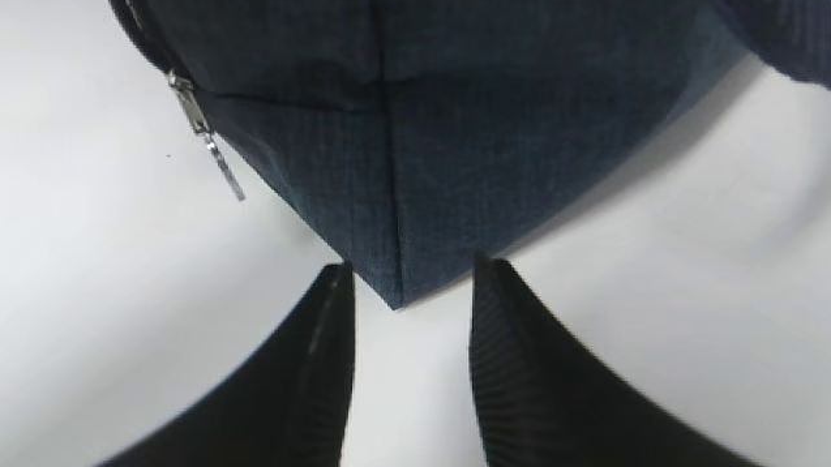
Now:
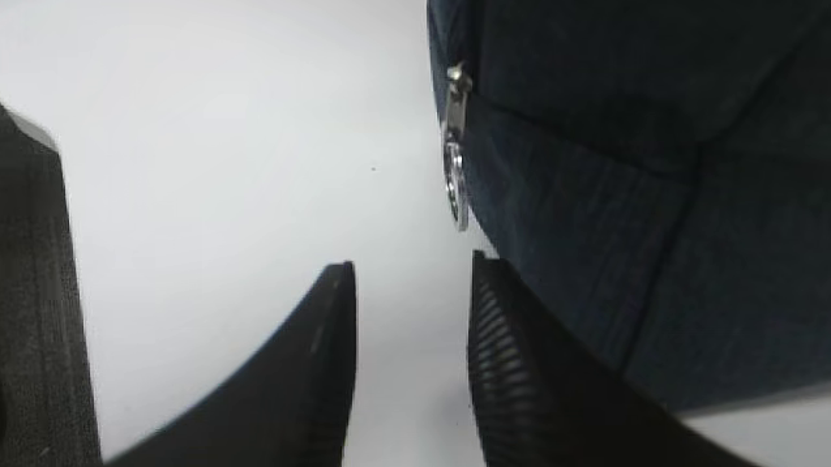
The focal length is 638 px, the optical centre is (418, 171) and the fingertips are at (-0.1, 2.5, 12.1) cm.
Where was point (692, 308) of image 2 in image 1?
[427, 203]
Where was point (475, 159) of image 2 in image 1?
[233, 138]
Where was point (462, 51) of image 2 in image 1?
[167, 60]
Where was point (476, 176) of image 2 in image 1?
[243, 150]
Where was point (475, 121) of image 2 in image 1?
[212, 110]
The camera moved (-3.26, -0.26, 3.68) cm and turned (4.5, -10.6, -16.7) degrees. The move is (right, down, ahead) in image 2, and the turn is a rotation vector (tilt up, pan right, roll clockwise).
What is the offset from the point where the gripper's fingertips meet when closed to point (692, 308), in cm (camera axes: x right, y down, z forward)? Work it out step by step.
Match in image 1: (427, 203)
Lens distortion: small
Corrected for the turn = (427, 203) rotated by (-4.5, 10.6, 16.7) degrees = (528, 273)
Disparity in x = 528 − 692 = -164 px
Pixels from centre = 528 − 418 = 110 px
Depth = (focal length × move right − pixels from centre × move ahead) / disparity = (638 × (-3.26) − 110 × 3.68) / (-164) = (-2079.88 − 404.8) / (-164) = -2484.68 / (-164) = 15.2 cm
Right of the camera = (x − centre x) × depth / focal length = (692 − 418) × 15.2 / 638 = 6.5 cm
Down from the camera = (y − centre y) × depth / focal length = (308 − 171) × 15.2 / 638 = 3.3 cm
Offset = (right, down, depth) − fingertips = (6.5, 3.3, 15.2) − (-0.1, 2.5, 12.1) = (6.6, 0.8, 3.1) cm
Would the fingertips close on that exact spot? no
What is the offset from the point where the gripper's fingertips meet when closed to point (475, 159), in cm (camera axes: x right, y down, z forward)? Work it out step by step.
Match in image 1: (233, 138)
Lens distortion: small
Corrected for the turn = (233, 138) rotated by (-4.5, 10.6, 16.7) degrees = (364, 155)
Disparity in x = 364 − 475 = -111 px
Pixels from centre = 364 − 418 = -54 px
Depth = (focal length × move right − pixels from centre × move ahead) / disparity = (638 × (-3.26) − (-54) × 3.68) / (-111) = (-2079.88 − (-198.72)) / (-111) = -1881.16 / (-111) = 16.9 cm
Right of the camera = (x − centre x) × depth / focal length = (475 − 418) × 16.9 / 638 = 1.5 cm
Down from the camera = (y − centre y) × depth / focal length = (159 − 171) × 16.9 / 638 = -0.3 cm
Offset = (right, down, depth) − fingertips = (1.5, -0.3, 16.9) − (-0.1, 2.5, 12.1) = (1.6, -2.8, 4.8) cm
Would the fingertips close on that exact spot? no
